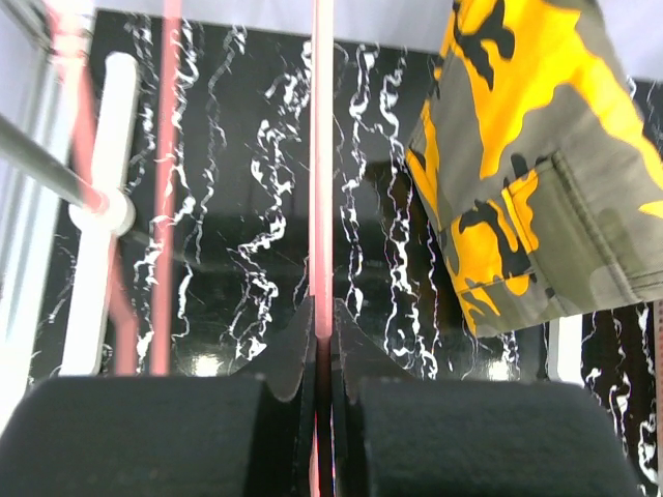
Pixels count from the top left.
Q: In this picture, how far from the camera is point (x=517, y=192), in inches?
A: 12.8 in
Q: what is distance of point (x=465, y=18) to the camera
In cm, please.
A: 33.1 cm
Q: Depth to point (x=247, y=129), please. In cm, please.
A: 49.2 cm
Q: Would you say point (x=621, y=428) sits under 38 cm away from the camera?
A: no
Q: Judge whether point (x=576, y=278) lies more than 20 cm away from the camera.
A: yes
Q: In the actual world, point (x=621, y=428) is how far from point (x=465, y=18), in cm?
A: 49.4 cm
